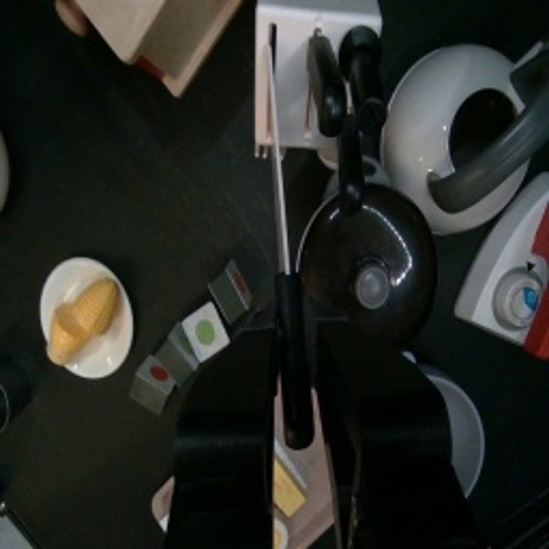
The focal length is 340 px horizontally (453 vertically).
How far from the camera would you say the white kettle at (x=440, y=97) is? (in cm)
26.4 cm
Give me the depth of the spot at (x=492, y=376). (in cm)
36.0 cm
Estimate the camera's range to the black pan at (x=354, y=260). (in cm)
27.4 cm
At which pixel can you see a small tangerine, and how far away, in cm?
I can't spot any small tangerine.
